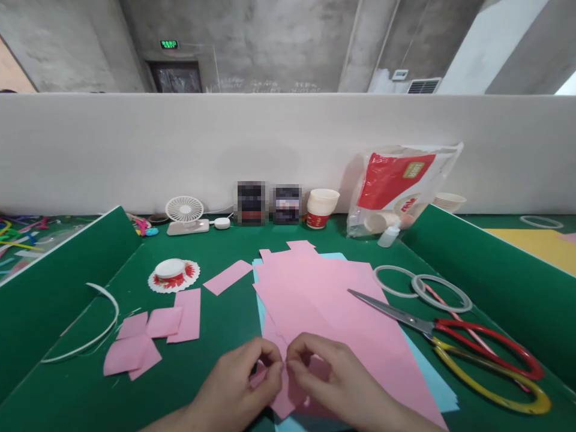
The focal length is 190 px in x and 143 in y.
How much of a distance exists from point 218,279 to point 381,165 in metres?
0.453

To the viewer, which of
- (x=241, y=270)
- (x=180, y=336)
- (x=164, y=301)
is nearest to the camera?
(x=180, y=336)

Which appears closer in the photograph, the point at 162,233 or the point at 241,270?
the point at 241,270

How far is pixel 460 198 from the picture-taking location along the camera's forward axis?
601mm

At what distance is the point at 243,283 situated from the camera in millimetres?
371

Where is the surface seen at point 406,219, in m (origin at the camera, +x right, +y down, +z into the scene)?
(0.325, 0.014, 0.589)

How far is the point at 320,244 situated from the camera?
515 millimetres

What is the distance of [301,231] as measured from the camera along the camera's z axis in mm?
567

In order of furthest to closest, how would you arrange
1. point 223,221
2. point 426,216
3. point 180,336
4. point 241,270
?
point 223,221 > point 426,216 > point 241,270 > point 180,336

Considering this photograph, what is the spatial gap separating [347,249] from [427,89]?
567.4cm

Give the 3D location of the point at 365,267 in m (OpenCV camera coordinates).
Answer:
(0.169, 0.150, 0.454)

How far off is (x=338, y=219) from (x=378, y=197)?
196 mm

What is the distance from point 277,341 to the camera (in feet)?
0.917

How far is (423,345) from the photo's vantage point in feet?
1.007

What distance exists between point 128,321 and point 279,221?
0.458 metres

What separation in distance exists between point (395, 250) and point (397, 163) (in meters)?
0.280

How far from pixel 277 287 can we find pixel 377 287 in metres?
0.194

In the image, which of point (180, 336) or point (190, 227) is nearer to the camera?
point (180, 336)

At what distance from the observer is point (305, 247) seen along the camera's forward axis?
1.639 feet

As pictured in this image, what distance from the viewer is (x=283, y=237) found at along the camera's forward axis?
0.529 meters

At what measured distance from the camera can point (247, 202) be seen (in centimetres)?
55.8

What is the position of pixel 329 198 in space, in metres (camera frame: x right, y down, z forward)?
(0.099, -0.058, 0.498)
